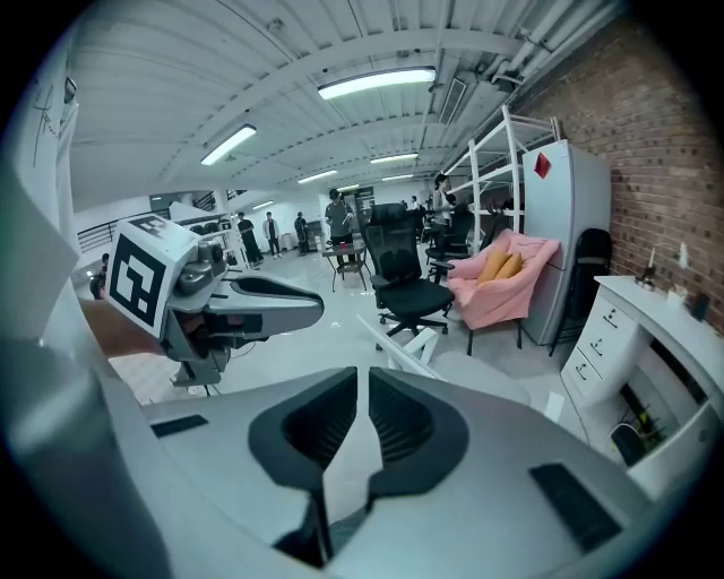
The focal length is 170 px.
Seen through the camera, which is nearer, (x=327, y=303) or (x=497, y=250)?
(x=497, y=250)

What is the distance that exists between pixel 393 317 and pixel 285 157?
4.28 meters

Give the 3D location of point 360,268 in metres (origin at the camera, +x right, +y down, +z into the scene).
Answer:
(-0.037, -0.239, 2.625)

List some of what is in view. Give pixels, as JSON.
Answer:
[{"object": "table", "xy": [662, 311]}]

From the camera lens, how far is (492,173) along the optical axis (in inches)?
55.52

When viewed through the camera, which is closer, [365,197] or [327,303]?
[327,303]

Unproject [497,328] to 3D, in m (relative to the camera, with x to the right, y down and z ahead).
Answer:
(1.264, 0.419, 1.344)

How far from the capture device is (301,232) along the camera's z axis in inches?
198.84

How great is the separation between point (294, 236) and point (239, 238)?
1.90 meters

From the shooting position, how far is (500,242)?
4.202 feet

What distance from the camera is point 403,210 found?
1.40m

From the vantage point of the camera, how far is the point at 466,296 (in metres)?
1.12

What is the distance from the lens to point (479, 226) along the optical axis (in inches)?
81.92

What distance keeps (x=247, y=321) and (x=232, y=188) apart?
5.38m

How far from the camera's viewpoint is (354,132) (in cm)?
279.9

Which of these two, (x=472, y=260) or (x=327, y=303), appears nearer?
(x=472, y=260)

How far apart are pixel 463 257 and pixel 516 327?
33.93 inches

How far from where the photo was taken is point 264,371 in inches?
51.66
